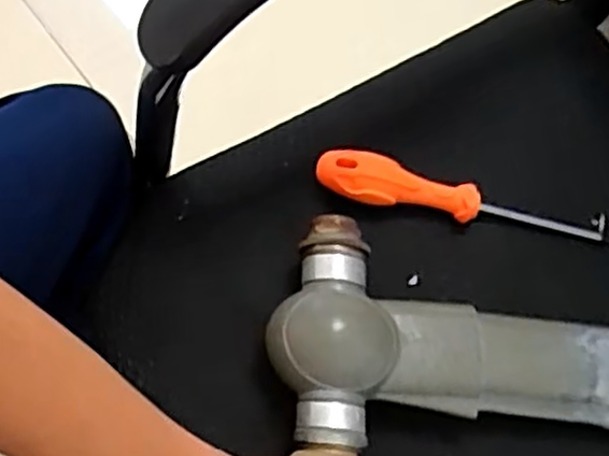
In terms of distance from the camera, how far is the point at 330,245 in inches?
18.52

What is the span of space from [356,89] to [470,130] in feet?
0.297

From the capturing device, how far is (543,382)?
18.79 inches

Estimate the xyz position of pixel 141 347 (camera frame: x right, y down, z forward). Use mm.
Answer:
(-105, 77, 480)

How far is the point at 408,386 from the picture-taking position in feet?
1.496

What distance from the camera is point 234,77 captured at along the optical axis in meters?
0.513

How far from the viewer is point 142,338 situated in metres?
0.481

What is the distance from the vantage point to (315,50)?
532 millimetres

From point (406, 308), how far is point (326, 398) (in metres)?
0.080

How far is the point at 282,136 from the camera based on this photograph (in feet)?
1.828

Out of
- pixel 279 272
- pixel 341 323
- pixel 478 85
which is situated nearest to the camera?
pixel 341 323

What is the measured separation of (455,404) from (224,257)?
16.7 centimetres

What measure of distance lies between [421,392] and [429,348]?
2.5 centimetres

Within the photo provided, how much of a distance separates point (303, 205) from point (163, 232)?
9.9cm

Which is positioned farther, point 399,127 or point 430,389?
point 399,127

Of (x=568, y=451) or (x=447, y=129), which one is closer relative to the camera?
(x=568, y=451)

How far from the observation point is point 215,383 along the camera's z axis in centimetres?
48.2

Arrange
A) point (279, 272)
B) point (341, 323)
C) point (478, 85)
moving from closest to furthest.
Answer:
point (341, 323) → point (279, 272) → point (478, 85)

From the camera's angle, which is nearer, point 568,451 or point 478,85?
point 568,451

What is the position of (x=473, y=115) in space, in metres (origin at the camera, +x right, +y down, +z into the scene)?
(0.121, -0.082, 0.552)

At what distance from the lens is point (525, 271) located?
530mm

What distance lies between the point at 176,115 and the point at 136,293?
4.77 inches

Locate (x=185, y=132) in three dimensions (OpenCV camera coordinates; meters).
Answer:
(-0.083, -0.067, 0.513)
